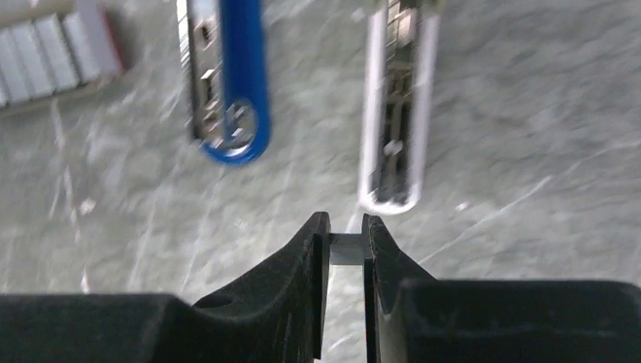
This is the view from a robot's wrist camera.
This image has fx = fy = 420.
Next, the distance between pixel x=507, y=49 and pixel x=408, y=3.
(a) 12.6 cm (b) 6.7 cm (c) 3.6 cm (d) 1.9 cm
Answer: (b) 6.7 cm
Please tell me the depth of pixel x=339, y=12 as seen from the camera.
(a) 39.1 cm (b) 20.2 cm
Answer: (b) 20.2 cm
Which is closer: pixel x=408, y=3, pixel x=525, y=26?
(a) pixel x=408, y=3 (b) pixel x=525, y=26
Answer: (a) pixel x=408, y=3
From this vantage point, how far off is pixel x=251, y=22?
(a) 44.1 cm (b) 30.1 cm (c) 20.5 cm
Answer: (c) 20.5 cm
distance camera pixel x=507, y=49
(a) 19.3 cm (b) 40.9 cm
Answer: (a) 19.3 cm
Which sits further from the lens, pixel x=79, y=127 or pixel x=457, y=49?
(a) pixel x=457, y=49 (b) pixel x=79, y=127
Answer: (b) pixel x=79, y=127
